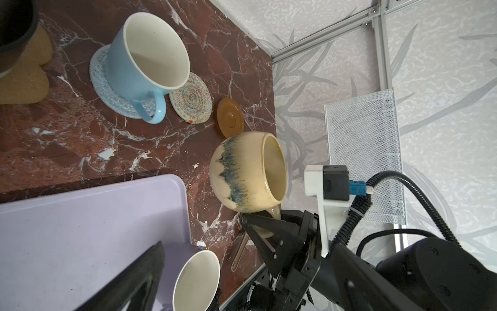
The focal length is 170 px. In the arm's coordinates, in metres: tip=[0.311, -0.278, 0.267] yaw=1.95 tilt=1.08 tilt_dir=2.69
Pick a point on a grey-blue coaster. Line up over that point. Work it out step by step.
Grey-blue coaster: pixel (102, 85)
Where the gripper would land: (95, 215)
Error right in the picture: about -0.014 m, after correcting for the viewing angle (in raw pixels, the point is right of the landing spot)
Error up in the picture: about 0.170 m
Picture right, in the arm's axes = (cos(yaw), sin(yaw)) = (cos(1.95), sin(1.95)) = (-0.370, 0.929)
Picture up, in the arm's axes = (-sin(yaw), cos(yaw)) = (-0.929, -0.370)
Move = error right * picture right + error up * picture up = -0.014 * (-0.370, 0.929) + 0.170 * (-0.929, -0.370) = (-0.153, -0.076) m
Goal = tip + move = (0.311, -0.278) + (-0.153, -0.076) = (0.158, -0.354) m
Distance to move = sqrt((-0.153)^2 + (-0.076)^2) = 0.171 m
Already lined up (within 0.02 m)? 0.171 >= 0.02, so no
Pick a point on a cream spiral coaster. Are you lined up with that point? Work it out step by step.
Cream spiral coaster: pixel (190, 100)
Where the gripper would land: (95, 215)
Error right in the picture: about 0.133 m
Error up in the picture: about 0.205 m
Picture right, in the arm's axes = (cos(yaw), sin(yaw)) = (cos(1.95), sin(1.95)) = (-0.370, 0.929)
Picture up, in the arm's axes = (-sin(yaw), cos(yaw)) = (-0.929, -0.370)
Move = error right * picture right + error up * picture up = 0.133 * (-0.370, 0.929) + 0.205 * (-0.929, -0.370) = (-0.240, 0.048) m
Goal = tip + move = (0.311, -0.278) + (-0.240, 0.048) = (0.071, -0.230) m
Distance to move = sqrt((-0.240)^2 + 0.048^2) = 0.245 m
Lined up (within 0.02 m)? 0.245 >= 0.02, so no
